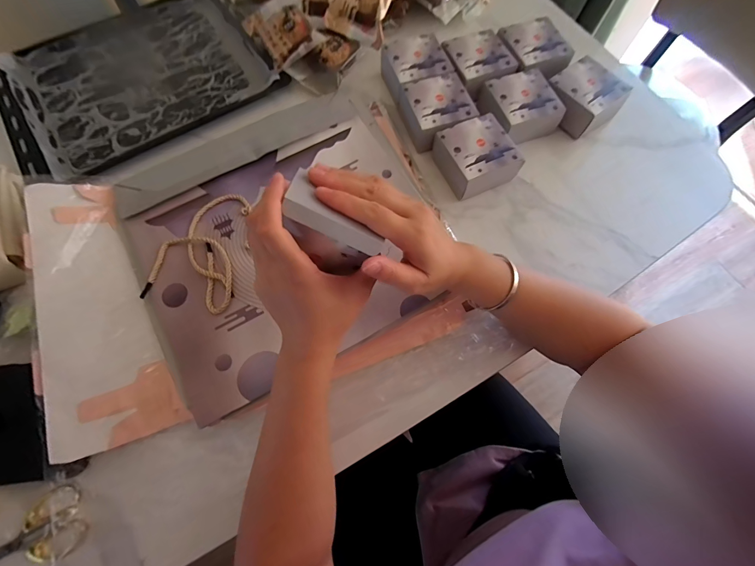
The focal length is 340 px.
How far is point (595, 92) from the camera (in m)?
0.49
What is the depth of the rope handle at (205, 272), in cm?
42.2
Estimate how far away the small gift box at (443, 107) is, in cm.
49.9
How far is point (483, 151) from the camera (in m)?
0.45
